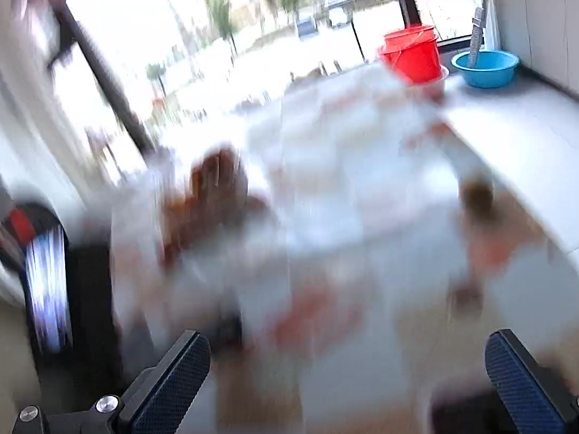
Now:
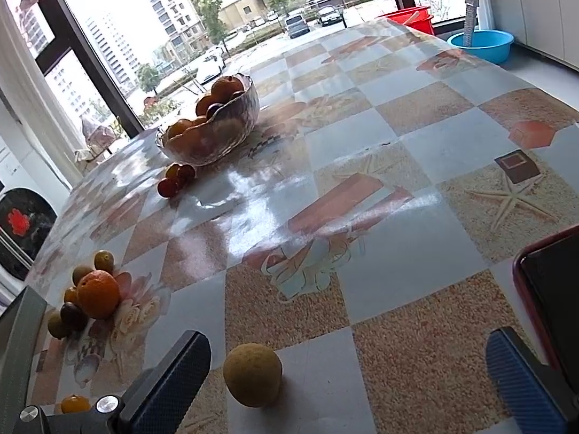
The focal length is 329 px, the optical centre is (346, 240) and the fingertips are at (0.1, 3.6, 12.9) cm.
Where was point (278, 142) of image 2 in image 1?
[263, 221]
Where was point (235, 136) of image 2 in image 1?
[229, 209]
